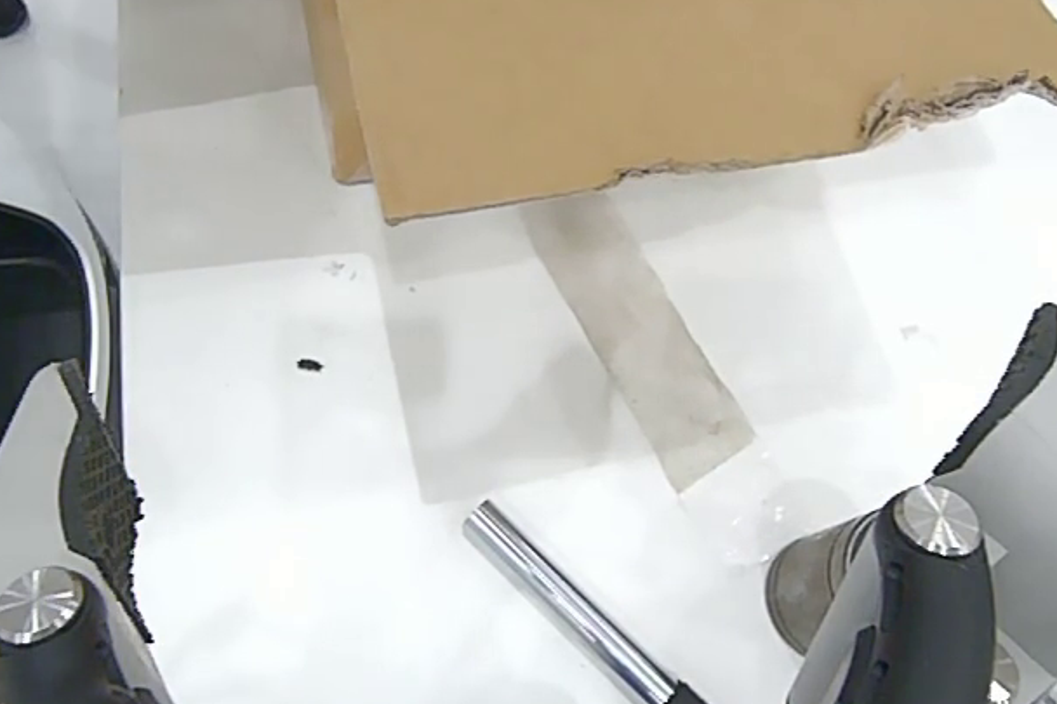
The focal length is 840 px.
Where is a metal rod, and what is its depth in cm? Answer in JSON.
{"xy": [501, 541], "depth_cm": 32.9}
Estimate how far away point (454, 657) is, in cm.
31.9
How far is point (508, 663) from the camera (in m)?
0.32
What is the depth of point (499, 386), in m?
0.36
